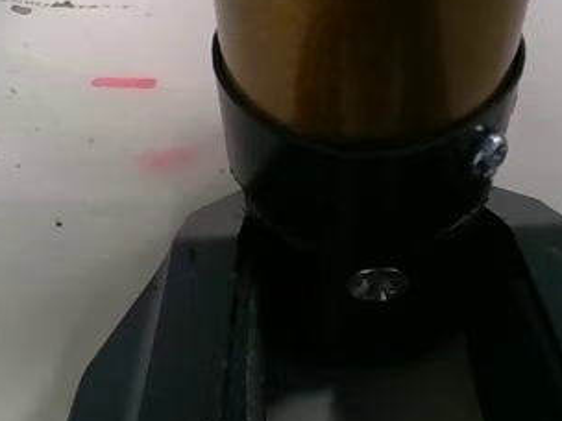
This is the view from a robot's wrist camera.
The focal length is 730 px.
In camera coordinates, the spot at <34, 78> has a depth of 123 mm.
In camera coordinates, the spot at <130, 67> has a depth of 125 mm.
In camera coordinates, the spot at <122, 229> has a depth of 104 mm.
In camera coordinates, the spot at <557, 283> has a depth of 68 mm.
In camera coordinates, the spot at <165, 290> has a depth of 71 mm.
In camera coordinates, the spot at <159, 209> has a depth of 106 mm.
